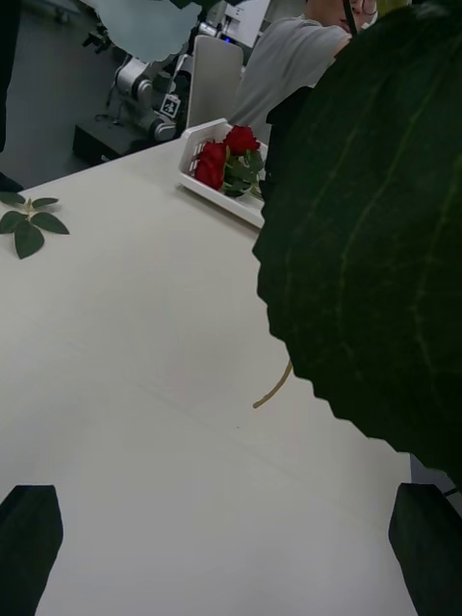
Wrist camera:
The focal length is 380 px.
(1) Find the depth of the spot at column 29, row 52.
Solution: 333 centimeters.
(2) Which is farther away in this picture, the spot at column 180, row 314 or the spot at column 96, row 327?
Solution: The spot at column 180, row 314.
(3) Say how far the spot at column 180, row 314 is from the spot at column 29, row 52.
Solution: 398 centimeters.
(4) How far does the camera sit from the spot at column 212, row 552?
Solution: 34 centimeters.
(5) Of the spot at column 206, row 507 and the spot at column 63, row 94, which is a longer way from the camera?
Solution: The spot at column 63, row 94.
(6) Between the spot at column 63, row 94 and the spot at column 206, row 507, how far is it?
Solution: 344 centimeters.
(7) How far would I have to move to get from the spot at column 96, row 327 to the spot at column 370, row 592 in a straight line?
Solution: 42 centimeters.
